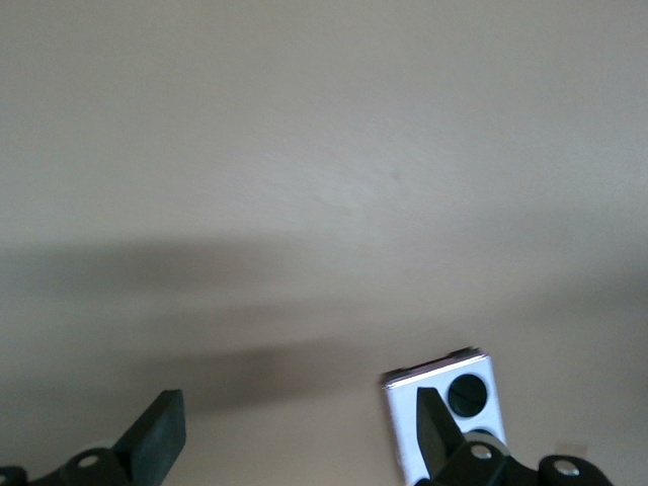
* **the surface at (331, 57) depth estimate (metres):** 0.25
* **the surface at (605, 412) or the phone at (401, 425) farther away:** surface at (605, 412)
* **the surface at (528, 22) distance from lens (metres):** 0.27
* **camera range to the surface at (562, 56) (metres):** 0.28
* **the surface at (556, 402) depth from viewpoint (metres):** 0.30
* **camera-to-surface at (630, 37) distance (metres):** 0.29
